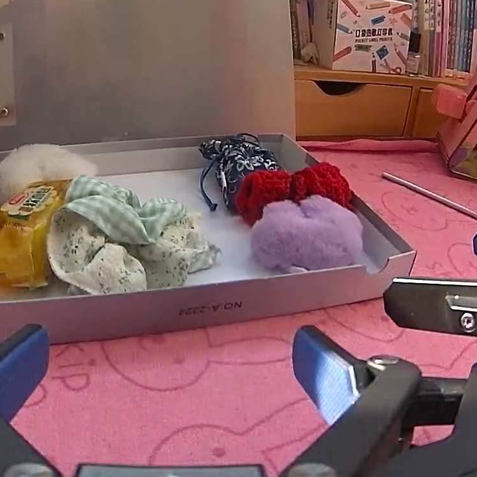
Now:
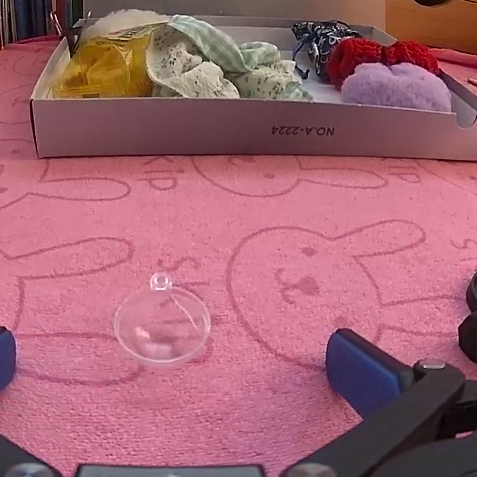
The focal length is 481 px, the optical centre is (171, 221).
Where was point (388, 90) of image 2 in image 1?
[298, 240]
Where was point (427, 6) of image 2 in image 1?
[339, 96]
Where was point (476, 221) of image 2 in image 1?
hidden
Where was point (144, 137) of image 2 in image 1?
[54, 330]
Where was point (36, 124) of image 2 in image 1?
out of view
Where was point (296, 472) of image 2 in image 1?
on the gripper
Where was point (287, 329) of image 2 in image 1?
out of view
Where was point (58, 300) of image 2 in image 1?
out of view
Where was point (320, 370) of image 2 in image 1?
out of view
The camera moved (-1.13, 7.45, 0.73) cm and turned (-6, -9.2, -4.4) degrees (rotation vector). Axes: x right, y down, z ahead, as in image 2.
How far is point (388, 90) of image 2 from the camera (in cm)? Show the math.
Same point in image 1: (298, 240)
Lens distortion: too large to triangulate
Depth by eye ≈ 28.4 cm
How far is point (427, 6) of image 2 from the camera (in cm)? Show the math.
Same point in image 1: (339, 96)
Lens distortion: too large to triangulate
Depth by eye ≈ 48.0 cm
